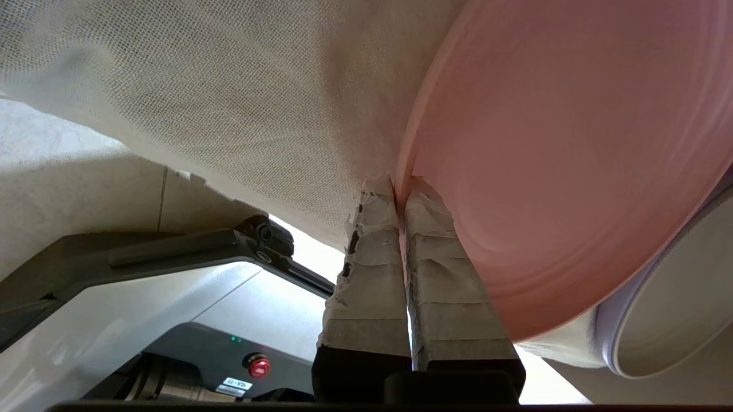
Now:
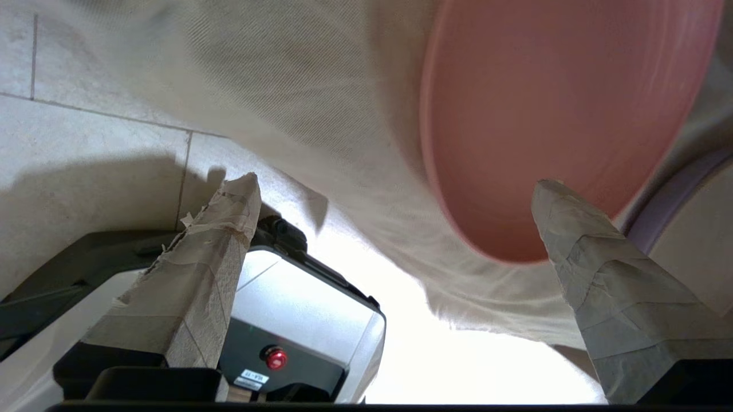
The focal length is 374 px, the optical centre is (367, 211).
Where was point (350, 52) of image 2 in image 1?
[306, 100]
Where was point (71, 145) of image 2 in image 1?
[43, 144]
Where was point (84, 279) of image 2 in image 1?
[53, 293]
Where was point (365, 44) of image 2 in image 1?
[323, 91]
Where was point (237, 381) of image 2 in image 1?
[219, 388]
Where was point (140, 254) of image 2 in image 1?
[113, 266]
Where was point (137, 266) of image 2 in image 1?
[110, 280]
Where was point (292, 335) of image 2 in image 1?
[275, 343]
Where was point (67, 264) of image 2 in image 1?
[38, 273]
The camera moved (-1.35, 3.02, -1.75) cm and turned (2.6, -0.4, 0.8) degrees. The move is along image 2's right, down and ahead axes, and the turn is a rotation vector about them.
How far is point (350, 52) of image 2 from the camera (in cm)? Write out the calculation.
Same point in image 1: (306, 100)
Lens distortion: small
With the camera's turn undone = (306, 100) rotated by (-2.6, 0.4, -0.8) degrees = (308, 119)
Shift in y = 119 - 52 = 67 px
Pixels from centre = 119 - 211 = -92 px
Depth = (focal length * move down - pixels from centre * move ahead) / shift = (374 * 3.02 - (-92) * (-1.75)) / 67 = (1129.48 - 161) / 67 = 968.48 / 67 = 14.5 cm
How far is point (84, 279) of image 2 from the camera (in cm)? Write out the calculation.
Same point in image 1: (53, 293)
Lens distortion: small
With the camera's turn undone = (53, 293) rotated by (-2.6, 0.4, -0.8) degrees = (55, 315)
Shift in y = 315 - 279 = 36 px
Pixels from centre = 315 - 211 = 104 px
Depth = (focal length * move down - pixels from centre * move ahead) / shift = (374 * 3.02 - 104 * (-1.75)) / 36 = (1129.48 - (-182)) / 36 = 1311.48 / 36 = 36.4 cm
